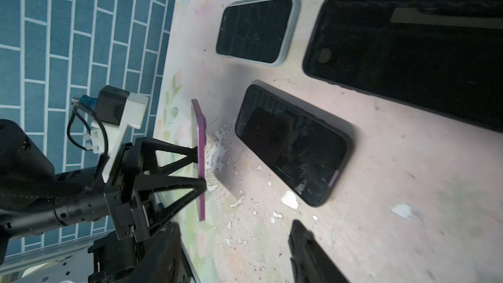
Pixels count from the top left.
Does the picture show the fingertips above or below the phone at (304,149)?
Below.
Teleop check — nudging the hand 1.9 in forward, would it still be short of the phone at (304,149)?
Yep.
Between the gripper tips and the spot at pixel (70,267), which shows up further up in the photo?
The gripper tips.
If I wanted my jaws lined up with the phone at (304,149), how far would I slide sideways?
7.7 cm to the right.
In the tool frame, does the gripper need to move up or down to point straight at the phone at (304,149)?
Down.
